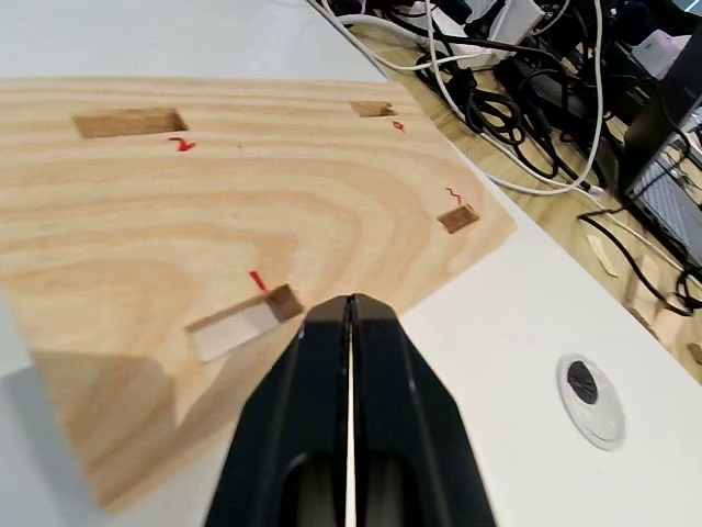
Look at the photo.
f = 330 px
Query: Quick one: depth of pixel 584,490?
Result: approximately 17 cm
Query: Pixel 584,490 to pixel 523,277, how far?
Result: approximately 13 cm
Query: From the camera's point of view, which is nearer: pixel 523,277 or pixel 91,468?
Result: pixel 91,468
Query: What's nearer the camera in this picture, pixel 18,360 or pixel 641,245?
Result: pixel 18,360
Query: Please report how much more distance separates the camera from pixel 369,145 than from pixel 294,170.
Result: approximately 4 cm
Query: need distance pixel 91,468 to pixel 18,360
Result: approximately 4 cm
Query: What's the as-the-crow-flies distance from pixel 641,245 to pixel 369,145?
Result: approximately 41 cm
